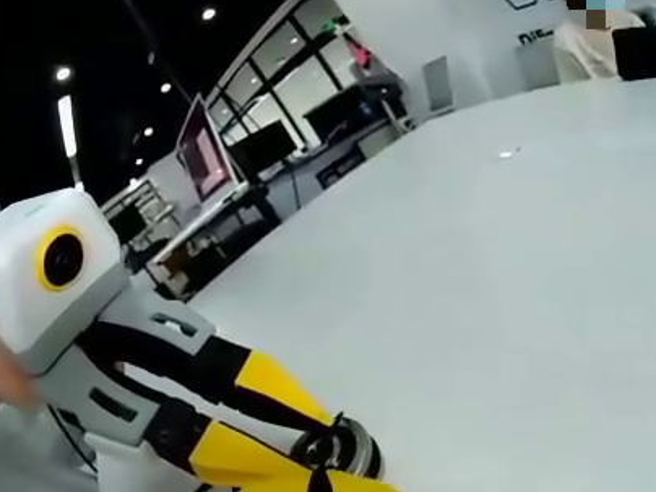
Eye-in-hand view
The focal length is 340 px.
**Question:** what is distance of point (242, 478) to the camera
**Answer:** Approx. 0.106m.

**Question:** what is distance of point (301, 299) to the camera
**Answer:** Approx. 0.333m.

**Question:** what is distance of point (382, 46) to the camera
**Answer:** Approx. 2.183m.

